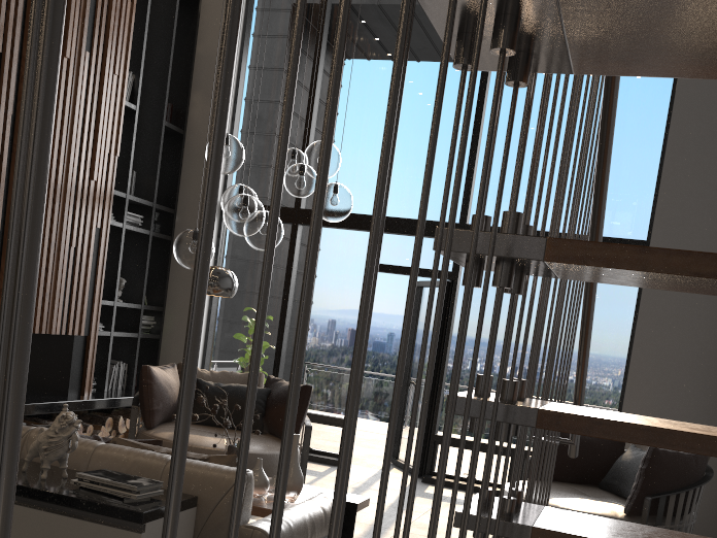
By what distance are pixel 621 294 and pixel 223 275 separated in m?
3.90

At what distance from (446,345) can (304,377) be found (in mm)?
1545

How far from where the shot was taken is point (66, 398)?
7.61 m

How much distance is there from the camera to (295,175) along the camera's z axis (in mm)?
5007

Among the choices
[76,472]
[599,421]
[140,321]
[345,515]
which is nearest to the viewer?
[599,421]

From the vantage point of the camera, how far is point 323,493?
4.11 metres

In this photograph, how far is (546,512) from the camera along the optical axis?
67.1 inches

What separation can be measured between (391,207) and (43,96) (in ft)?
29.4

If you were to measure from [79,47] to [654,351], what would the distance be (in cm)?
550

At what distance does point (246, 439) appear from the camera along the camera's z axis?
562 mm

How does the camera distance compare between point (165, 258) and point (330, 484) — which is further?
point (165, 258)

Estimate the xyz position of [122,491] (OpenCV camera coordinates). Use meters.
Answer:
(-0.83, 0.78, 3.07)

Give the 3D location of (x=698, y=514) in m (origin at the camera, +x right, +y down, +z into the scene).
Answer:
(2.99, 2.15, 7.83)

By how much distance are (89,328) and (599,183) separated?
6.65m

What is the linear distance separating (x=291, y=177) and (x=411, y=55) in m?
4.65

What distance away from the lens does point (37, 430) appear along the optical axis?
360 cm

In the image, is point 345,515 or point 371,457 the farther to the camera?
point 371,457

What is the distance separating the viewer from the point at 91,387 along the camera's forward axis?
26.3ft

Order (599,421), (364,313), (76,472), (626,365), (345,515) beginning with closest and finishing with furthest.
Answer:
1. (364,313)
2. (599,421)
3. (76,472)
4. (345,515)
5. (626,365)

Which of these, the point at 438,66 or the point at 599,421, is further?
the point at 438,66

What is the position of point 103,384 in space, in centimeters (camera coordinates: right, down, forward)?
(-246, 111, 854)

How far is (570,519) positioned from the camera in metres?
1.66

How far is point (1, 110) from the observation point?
6.66 metres
